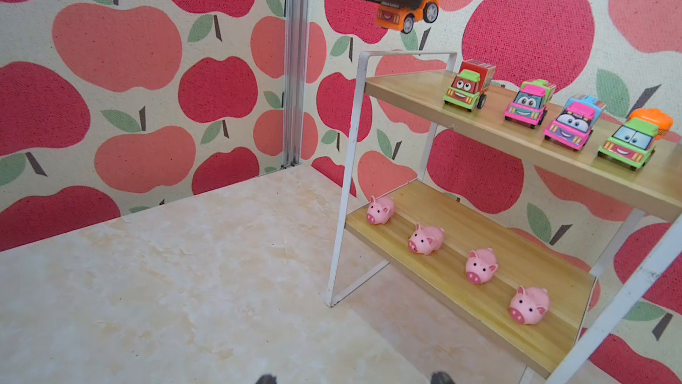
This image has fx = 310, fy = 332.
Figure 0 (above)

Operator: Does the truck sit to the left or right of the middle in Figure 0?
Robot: right
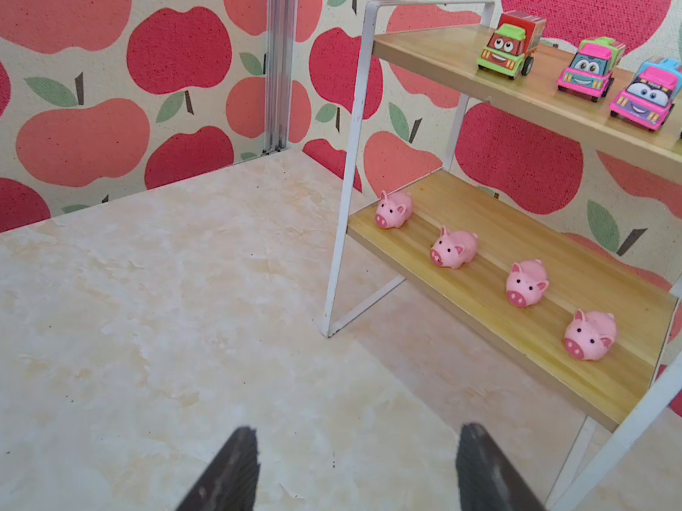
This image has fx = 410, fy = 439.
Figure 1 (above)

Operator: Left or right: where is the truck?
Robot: right
